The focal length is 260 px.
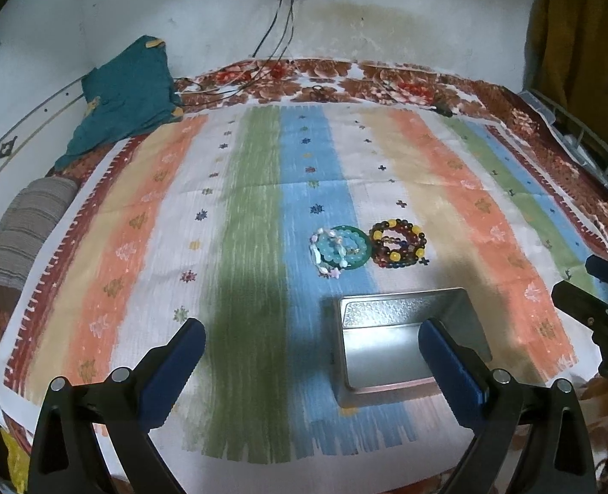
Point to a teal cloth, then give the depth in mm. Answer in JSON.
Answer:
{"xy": [124, 95], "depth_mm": 639}

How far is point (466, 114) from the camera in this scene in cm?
74.5

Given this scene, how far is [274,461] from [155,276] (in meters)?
0.279

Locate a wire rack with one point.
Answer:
[582,132]

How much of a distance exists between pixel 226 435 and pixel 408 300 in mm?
226

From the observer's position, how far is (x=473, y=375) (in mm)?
63

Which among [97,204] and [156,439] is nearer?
[156,439]

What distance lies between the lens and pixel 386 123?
2.069 feet

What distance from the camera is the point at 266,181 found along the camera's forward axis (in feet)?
1.505

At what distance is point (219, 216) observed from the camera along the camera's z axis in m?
0.399

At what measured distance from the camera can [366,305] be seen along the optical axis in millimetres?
251

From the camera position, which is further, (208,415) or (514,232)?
(514,232)

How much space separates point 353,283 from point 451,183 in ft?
1.060

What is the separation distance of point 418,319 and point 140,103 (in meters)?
0.952

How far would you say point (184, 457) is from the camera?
168 millimetres

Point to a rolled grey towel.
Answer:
(22, 231)

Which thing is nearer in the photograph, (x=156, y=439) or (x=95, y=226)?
(x=156, y=439)

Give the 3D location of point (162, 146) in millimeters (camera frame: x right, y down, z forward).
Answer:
(-362, -257, 565)

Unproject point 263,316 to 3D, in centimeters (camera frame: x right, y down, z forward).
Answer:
(-4.7, 7.9, 29.1)

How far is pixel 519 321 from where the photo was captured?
0.883 feet
